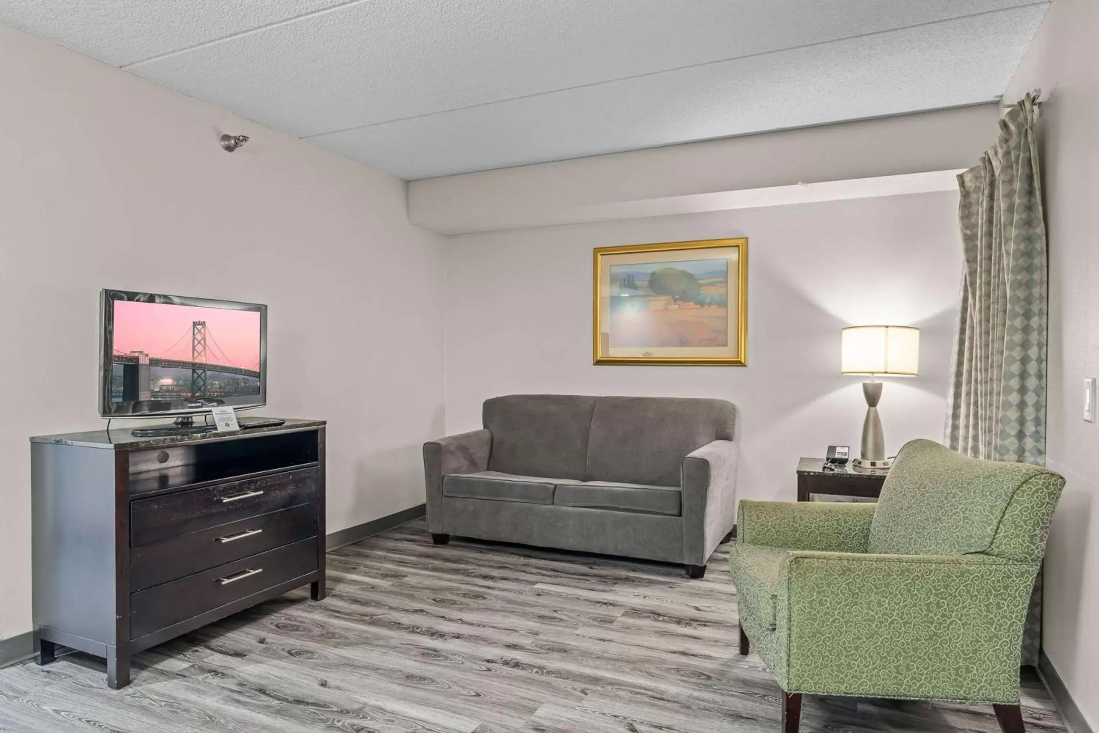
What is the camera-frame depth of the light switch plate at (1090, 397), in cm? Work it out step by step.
Edge pixels: (1090, 377), (1089, 422)
Real span across the line of sight ~ 12.8 cm
Span in pixels = sqrt((1090 - 1089)**2 + (422 - 377)**2) = 45 px
Focal length ~ 680 px
Depth = focal length * real span / span in pixels = 680 * 12.8 / 45 = 193.4 cm
